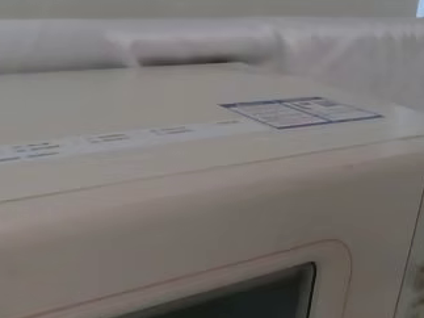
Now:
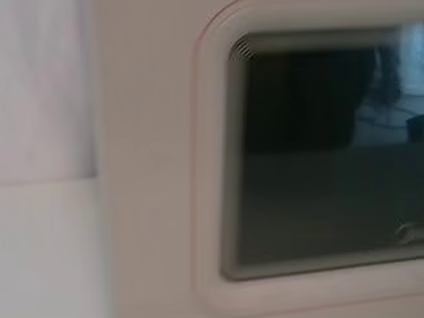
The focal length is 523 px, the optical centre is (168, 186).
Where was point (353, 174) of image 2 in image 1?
out of view
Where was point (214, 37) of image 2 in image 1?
out of view
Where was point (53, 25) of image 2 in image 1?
out of view
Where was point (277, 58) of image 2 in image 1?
out of view
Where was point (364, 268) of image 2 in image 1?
out of view
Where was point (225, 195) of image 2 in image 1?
out of view
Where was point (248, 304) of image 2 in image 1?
out of view
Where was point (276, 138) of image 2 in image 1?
out of view
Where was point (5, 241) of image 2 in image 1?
out of view
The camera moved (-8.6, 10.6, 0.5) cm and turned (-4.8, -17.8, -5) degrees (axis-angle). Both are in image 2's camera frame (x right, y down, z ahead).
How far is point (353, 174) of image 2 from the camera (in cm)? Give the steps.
Same point in image 1: out of view, so can't triangulate
Depth by eye ≈ 25.1 cm
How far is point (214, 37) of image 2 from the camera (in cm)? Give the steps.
Same point in image 1: out of view, so can't triangulate
Depth by eye ≈ 19.9 cm
